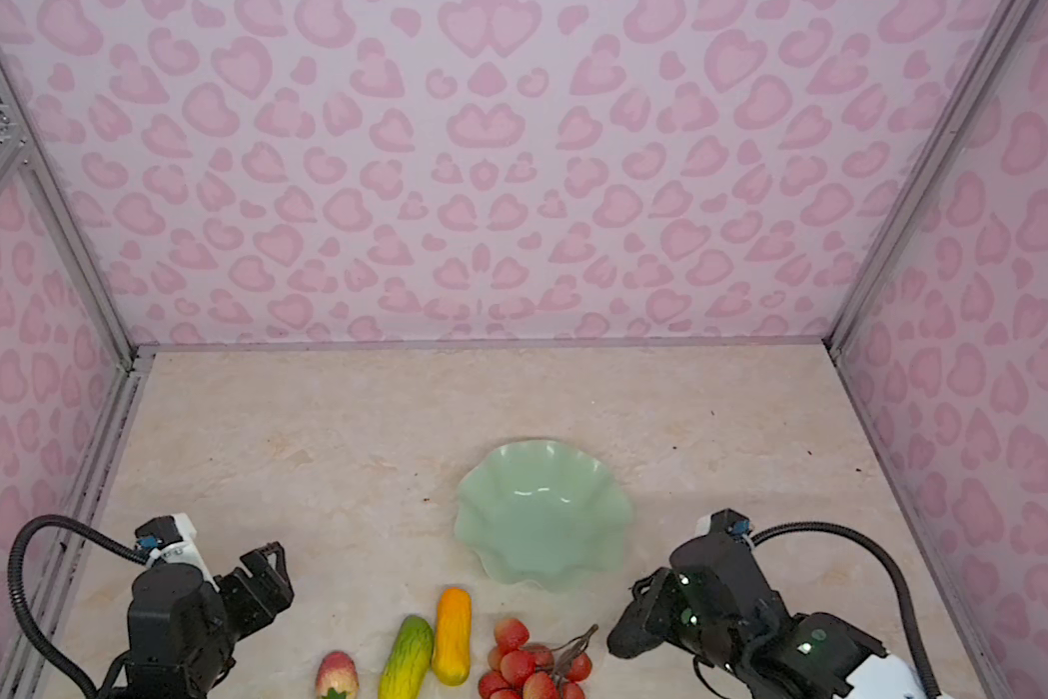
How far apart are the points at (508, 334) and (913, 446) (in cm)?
63.3
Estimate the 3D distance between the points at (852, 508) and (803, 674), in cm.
56.2
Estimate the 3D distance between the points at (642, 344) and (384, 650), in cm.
67.0
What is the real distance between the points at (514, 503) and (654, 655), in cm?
28.1
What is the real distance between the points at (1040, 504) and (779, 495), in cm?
28.9
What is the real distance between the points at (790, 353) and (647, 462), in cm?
35.4
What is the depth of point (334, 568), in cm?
99.3
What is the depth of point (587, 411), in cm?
114.7
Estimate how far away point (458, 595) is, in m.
0.92
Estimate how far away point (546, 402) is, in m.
1.16
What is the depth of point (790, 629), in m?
0.61
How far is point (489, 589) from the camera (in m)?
0.96
